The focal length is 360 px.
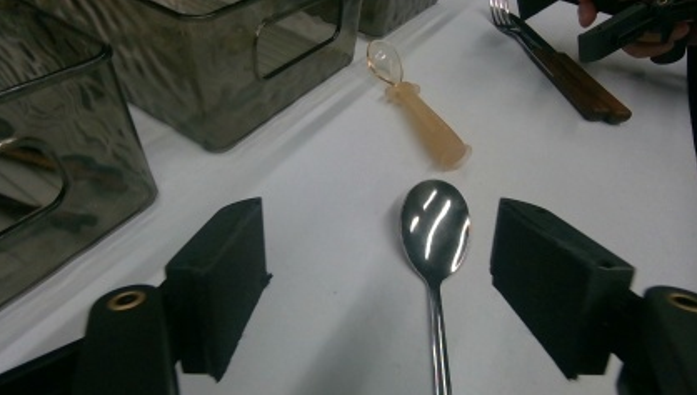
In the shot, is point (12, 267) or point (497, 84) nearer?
point (12, 267)

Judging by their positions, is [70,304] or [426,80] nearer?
[70,304]

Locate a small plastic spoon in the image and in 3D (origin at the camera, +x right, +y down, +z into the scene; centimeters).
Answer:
(422, 115), at (4.8, -5.3, 23.7)

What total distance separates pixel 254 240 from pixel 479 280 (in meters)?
0.126

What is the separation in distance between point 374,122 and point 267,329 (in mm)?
151

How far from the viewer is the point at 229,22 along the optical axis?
162 mm

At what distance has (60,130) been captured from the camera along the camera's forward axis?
0.123 m

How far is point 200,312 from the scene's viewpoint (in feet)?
0.220

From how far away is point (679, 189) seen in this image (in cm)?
24.3

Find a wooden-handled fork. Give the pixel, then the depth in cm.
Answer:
(567, 69), 31.4 cm

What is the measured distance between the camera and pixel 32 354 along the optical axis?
0.429 feet

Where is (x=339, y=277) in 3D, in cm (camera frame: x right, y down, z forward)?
(-0.4, 3.7, 16.8)

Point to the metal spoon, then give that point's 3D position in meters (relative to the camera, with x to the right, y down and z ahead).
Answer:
[436, 225], at (0.043, 0.014, 0.180)

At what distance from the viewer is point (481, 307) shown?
0.550 feet

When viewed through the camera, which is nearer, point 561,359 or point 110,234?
point 561,359

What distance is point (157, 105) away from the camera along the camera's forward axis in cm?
20.6

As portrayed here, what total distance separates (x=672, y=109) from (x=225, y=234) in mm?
396

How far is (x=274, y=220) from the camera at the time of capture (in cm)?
18.3

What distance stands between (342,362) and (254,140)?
136mm

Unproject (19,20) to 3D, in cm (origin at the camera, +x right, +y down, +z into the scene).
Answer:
(-14.2, -7.6, 15.5)
